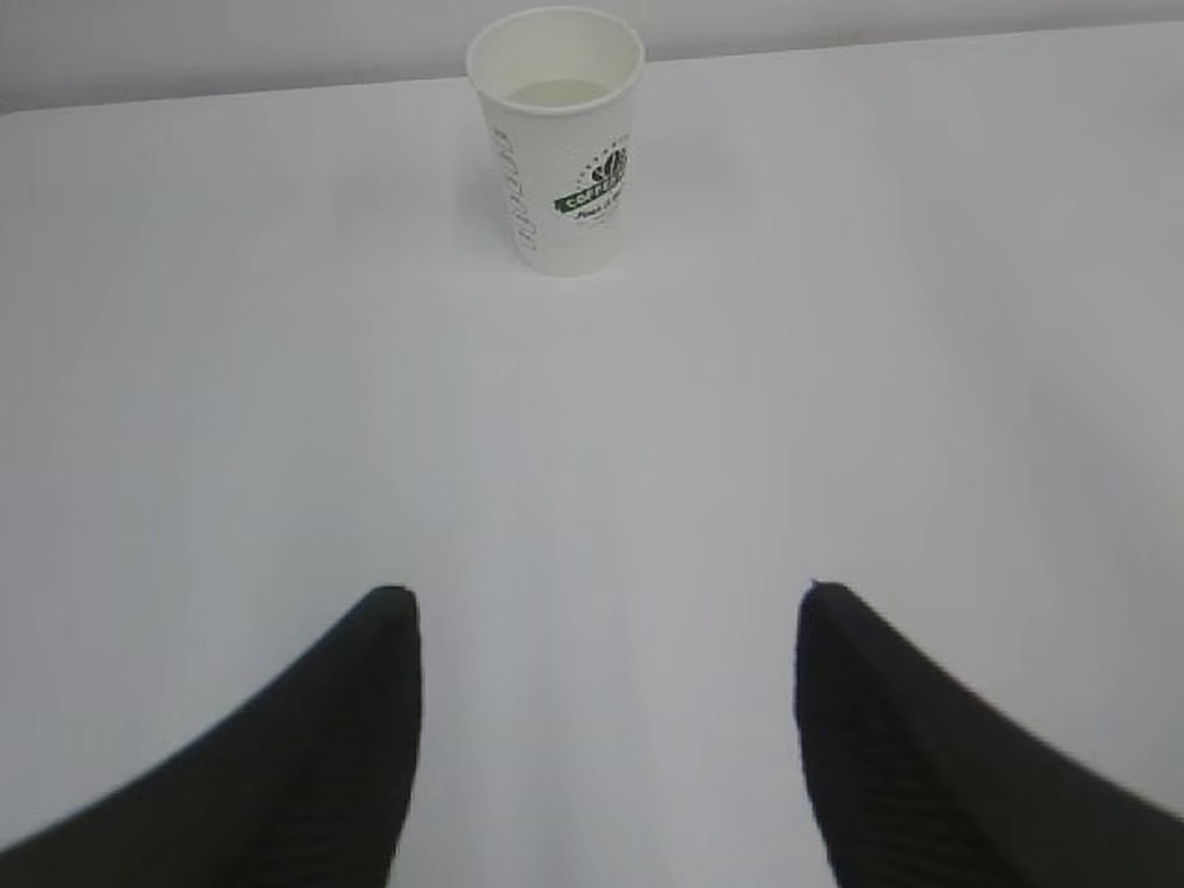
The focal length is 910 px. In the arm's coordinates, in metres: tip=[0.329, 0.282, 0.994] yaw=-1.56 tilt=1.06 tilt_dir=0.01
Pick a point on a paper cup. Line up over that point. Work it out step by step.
Paper cup: pixel (557, 139)
Going straight down, the gripper lands: below the image
Error right in the image ≈ -0.023 m
Error up in the image ≈ 0.318 m
Image right, in the arm's axes = (cos(yaw), sin(yaw)) = (cos(-1.56), sin(-1.56)) = (0.011, -1.000)
Image up, in the arm's axes = (-sin(yaw), cos(yaw)) = (1.000, 0.011)
Move = error right × image right + error up × image up = -0.023 × (0.011, -1.000) + 0.318 × (1.000, 0.011) = (0.318, 0.026) m
Goal = tip + move = (0.329, 0.282) + (0.318, 0.026) = (0.647, 0.308) m
Distance to move = √(0.318² + 0.026²) = 0.319 m
Lined up to begin with (within 0.02 m)? 0.319 ≥ 0.02, so no
